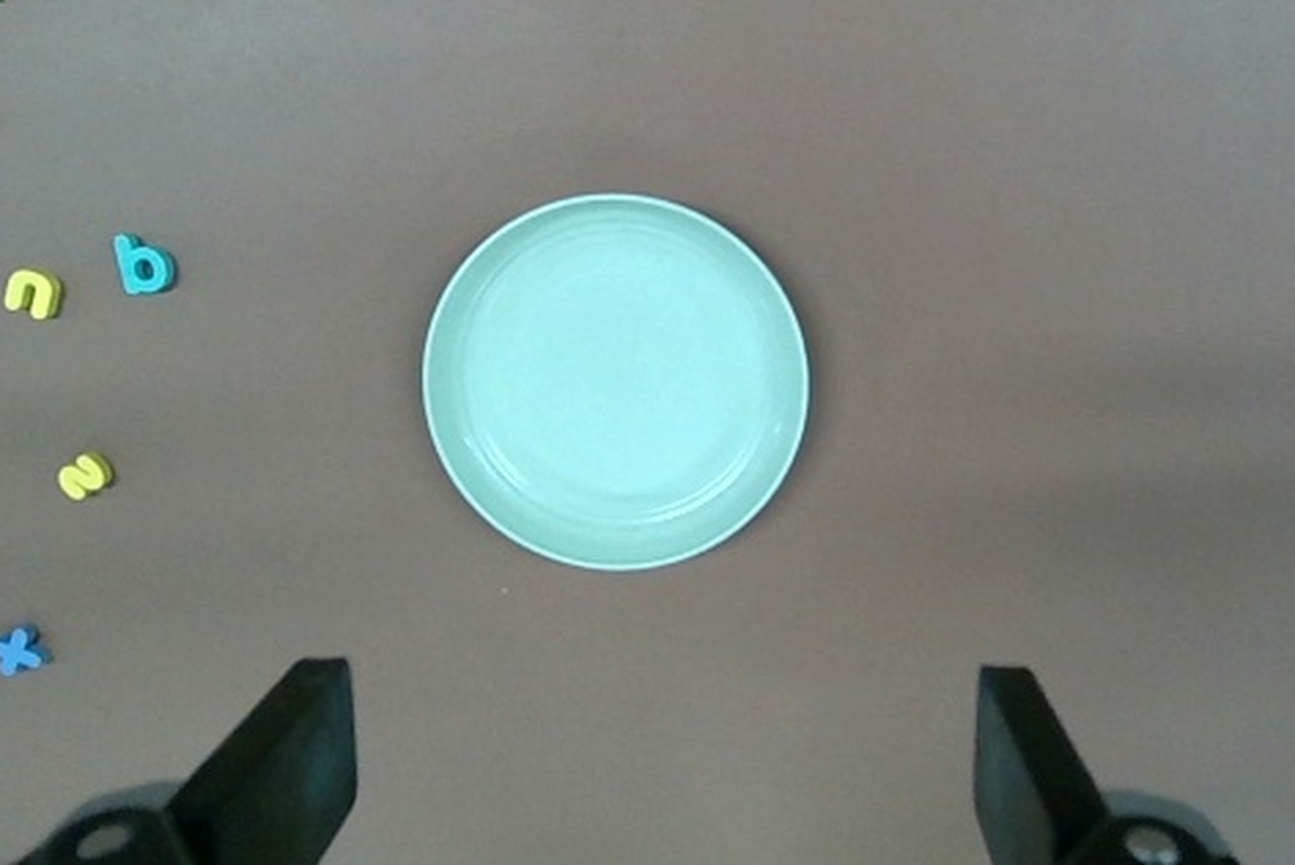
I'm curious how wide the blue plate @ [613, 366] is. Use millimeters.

199 mm

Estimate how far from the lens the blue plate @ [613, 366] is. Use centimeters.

56.5 cm

